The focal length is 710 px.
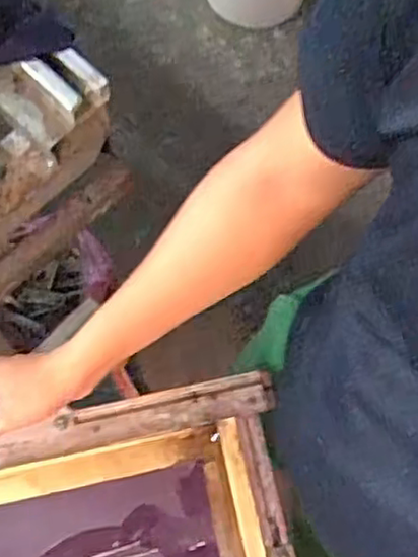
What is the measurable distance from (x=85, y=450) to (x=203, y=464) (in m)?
0.11

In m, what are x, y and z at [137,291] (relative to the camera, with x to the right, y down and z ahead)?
(-0.056, 0.010, 0.541)

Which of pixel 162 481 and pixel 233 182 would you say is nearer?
pixel 233 182

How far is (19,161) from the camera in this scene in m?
0.74

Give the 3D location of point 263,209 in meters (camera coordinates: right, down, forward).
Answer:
(0.038, -0.049, 0.501)

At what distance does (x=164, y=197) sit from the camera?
1539 mm

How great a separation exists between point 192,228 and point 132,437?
0.24 metres

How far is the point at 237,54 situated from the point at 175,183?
0.37m

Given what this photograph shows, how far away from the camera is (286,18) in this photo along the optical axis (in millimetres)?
1742

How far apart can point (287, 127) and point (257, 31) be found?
4.350 ft

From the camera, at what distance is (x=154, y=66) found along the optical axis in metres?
1.60

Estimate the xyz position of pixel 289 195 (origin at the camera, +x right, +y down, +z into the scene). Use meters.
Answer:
(0.055, -0.057, 0.489)

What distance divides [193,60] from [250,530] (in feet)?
4.10

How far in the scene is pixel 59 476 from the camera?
0.67 metres

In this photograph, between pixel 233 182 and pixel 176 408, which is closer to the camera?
pixel 233 182

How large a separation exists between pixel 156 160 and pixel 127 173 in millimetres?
736

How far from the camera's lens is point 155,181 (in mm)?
1553

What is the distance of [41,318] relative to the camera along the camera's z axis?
1.22m

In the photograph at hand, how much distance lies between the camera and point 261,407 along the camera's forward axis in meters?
0.66

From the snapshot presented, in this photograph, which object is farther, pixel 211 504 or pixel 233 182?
pixel 211 504

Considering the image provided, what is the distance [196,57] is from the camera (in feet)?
5.42
